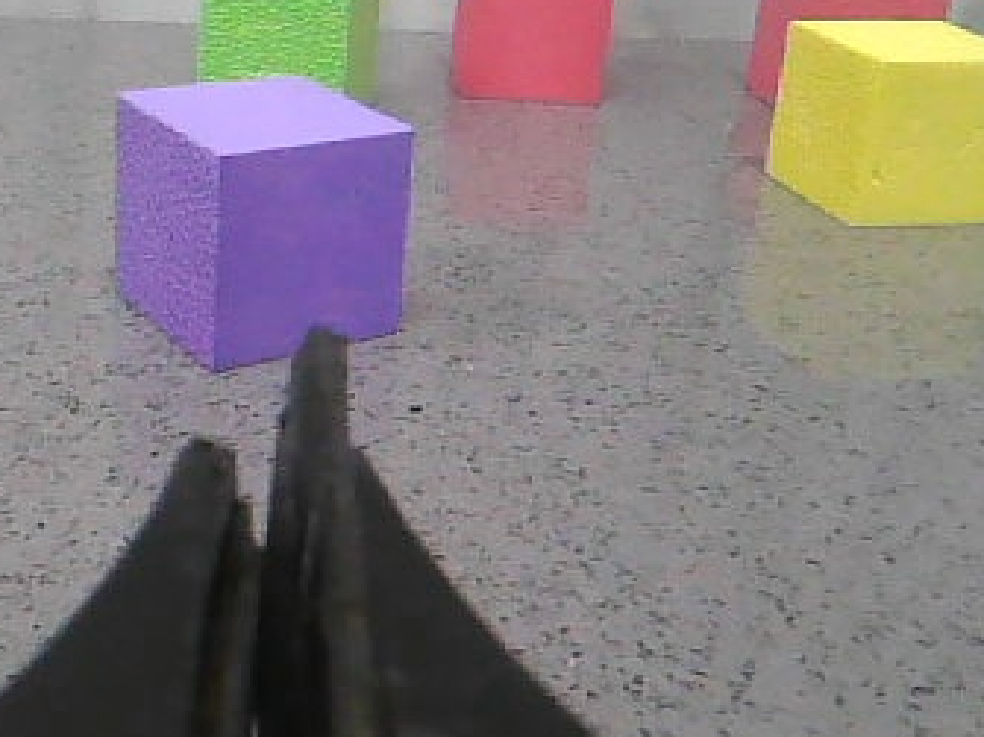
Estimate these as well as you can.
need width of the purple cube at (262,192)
approximately 81 mm
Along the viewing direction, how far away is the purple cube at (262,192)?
approximately 360 mm
